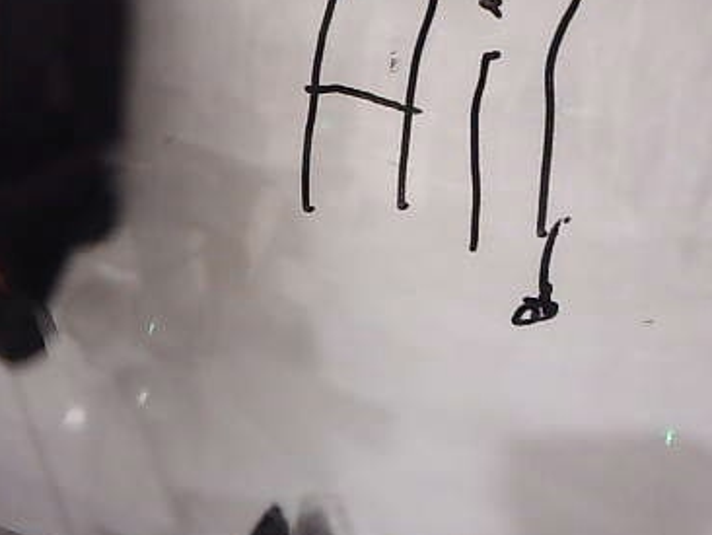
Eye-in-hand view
Q: I'm trying to tell which is farther from the camera, point (117, 187) or the whiteboard at (705, 368).
A: Point (117, 187).
Q: I'm trying to tell which is farther from the camera, point (425, 448) or point (570, 164).
A: Point (425, 448).
Q: distance from camera to point (627, 528), in centimeters? Round it.
A: 34 centimetres.
